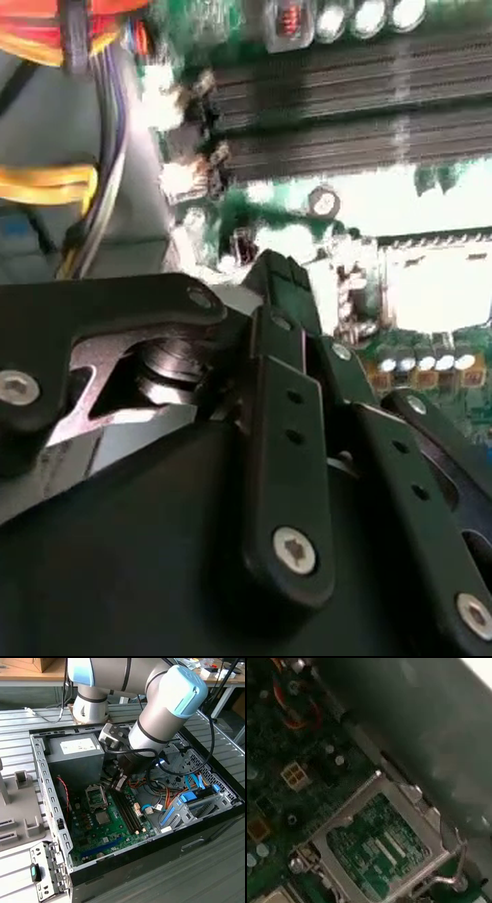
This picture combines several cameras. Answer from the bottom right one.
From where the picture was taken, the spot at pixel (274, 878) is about 20.3 cm away.
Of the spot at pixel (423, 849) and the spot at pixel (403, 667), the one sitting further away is the spot at pixel (423, 849).
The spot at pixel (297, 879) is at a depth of 20.3 cm.
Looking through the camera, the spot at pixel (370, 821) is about 20.7 cm away.
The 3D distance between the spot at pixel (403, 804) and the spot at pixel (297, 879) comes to 6.3 cm.
